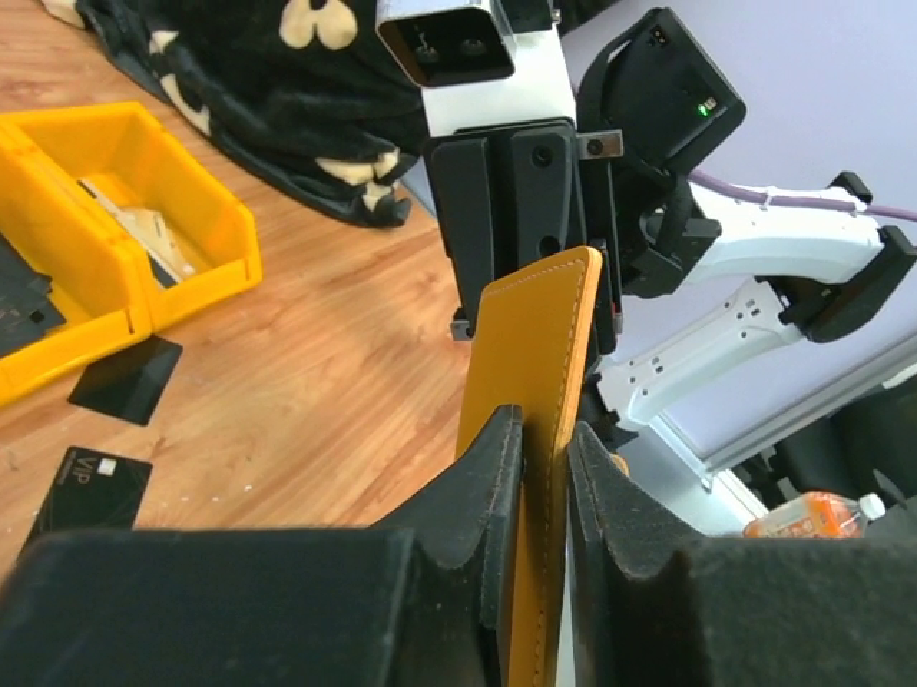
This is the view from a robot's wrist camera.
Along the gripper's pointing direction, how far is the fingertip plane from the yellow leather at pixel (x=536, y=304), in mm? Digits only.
25
